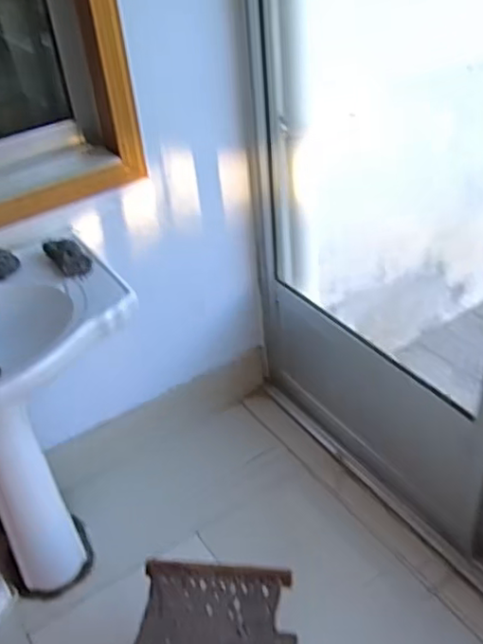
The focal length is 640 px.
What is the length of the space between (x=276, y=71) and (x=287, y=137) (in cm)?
16.3

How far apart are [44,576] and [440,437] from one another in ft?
3.089

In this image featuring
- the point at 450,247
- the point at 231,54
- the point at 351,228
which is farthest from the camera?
the point at 450,247

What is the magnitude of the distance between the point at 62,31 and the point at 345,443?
1211mm

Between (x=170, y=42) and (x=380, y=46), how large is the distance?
2.200 ft

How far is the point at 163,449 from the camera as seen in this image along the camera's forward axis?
1782 millimetres

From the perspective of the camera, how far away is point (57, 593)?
1471 millimetres

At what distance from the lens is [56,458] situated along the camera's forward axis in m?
1.552

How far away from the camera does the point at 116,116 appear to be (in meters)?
1.289

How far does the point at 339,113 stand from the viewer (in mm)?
1729

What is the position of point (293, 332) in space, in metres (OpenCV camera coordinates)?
(0.140, 0.029, 1.734)

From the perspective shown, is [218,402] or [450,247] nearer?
[218,402]

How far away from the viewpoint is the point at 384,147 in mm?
1874

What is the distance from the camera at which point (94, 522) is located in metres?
1.600

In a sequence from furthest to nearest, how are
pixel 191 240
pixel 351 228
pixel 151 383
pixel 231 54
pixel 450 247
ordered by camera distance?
pixel 450 247 → pixel 351 228 → pixel 151 383 → pixel 191 240 → pixel 231 54

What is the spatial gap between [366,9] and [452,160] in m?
0.588

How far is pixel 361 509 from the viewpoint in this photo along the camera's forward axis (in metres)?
1.654

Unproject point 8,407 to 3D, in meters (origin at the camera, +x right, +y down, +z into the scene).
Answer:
(-0.450, 0.166, 1.216)

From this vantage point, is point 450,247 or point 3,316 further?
point 450,247

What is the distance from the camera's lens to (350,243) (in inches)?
75.99

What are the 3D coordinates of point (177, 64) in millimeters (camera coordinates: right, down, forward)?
(-135, -542, 1327)

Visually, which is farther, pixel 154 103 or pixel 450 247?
pixel 450 247

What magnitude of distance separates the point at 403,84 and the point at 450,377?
40.01 inches
